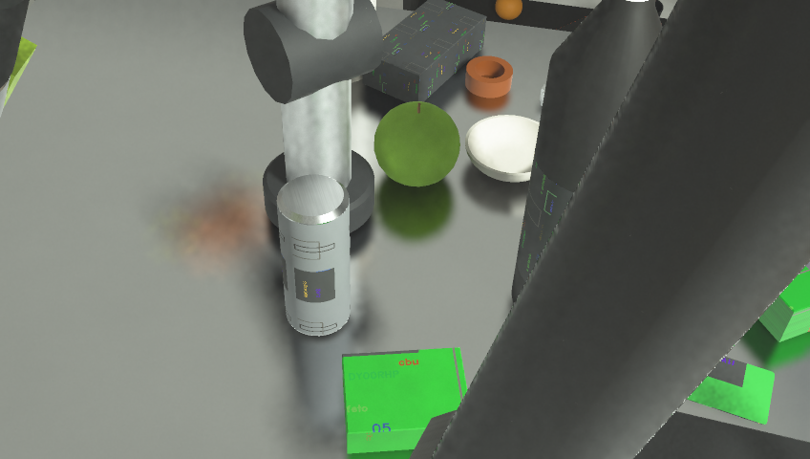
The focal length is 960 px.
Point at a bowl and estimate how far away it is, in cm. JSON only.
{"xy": [503, 146], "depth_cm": 94.7}
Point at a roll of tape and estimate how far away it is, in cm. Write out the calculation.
Location: (488, 69)
Opposite edges: (465, 76), (511, 76)
Apparent span = 511 − 465 = 46 px
Actual span ≈ 4.8 cm
Depth = focal length × actual span / apparent span = 960 × 4.8 / 46 = 100.2 cm
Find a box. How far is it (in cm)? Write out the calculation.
Location: (427, 50)
Opposite edges: (399, 23), (449, 77)
Apparent span = √((449 − 399)² + (77 − 23)²) = 74 px
Actual span ≈ 8.0 cm
Depth = focal length × actual span / apparent span = 960 × 8.0 / 74 = 103.8 cm
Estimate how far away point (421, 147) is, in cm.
85.4
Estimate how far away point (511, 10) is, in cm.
229.1
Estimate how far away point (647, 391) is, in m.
0.315
